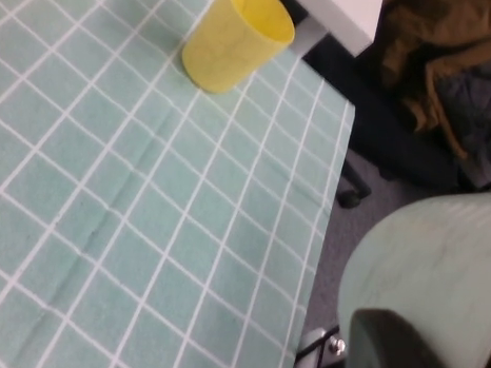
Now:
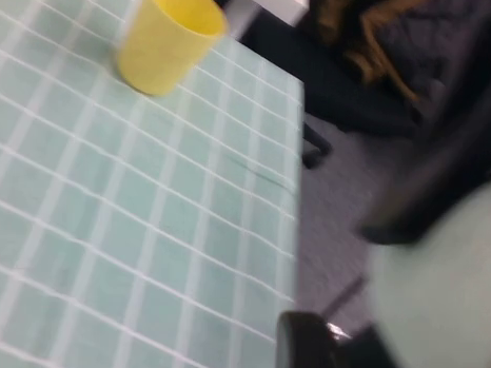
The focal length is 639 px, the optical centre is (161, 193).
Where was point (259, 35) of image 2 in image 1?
[323, 60]
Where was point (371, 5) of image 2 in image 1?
[439, 57]
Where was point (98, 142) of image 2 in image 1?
[149, 125]
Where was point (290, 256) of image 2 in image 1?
[313, 271]
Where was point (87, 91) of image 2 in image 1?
[149, 75]
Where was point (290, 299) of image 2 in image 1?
[305, 312]
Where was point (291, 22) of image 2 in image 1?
[356, 54]
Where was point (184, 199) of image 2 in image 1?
[220, 195]
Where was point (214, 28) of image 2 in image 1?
[284, 37]
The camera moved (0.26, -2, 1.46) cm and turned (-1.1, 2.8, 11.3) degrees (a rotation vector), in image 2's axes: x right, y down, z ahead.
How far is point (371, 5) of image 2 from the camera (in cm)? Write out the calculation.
Same point in image 1: (439, 57)
Lens distortion: small
Without the rotation = (439, 57) rotated by (1.1, -2.8, -11.3) degrees = (372, -1)
Parallax in y = -1 - 5 = -6 px, too small to triangulate
Depth ≈ 153.4 cm
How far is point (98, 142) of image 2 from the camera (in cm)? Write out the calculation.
Same point in image 1: (149, 125)
Lens distortion: small
Without the rotation = (149, 125) rotated by (1.1, -2.8, -11.3) degrees = (103, 119)
Parallax in y = 119 - 142 = -23 px
Pixels from centre = 119 - 193 = -74 px
Depth = (focal length · move down - pixels from centre · move ahead) / parallax = (639 · (-2) - (-74) · 1.46) / (-23) = (-1278 - (-108.04)) / (-23) = -1169.96 / (-23) = 50.9 cm
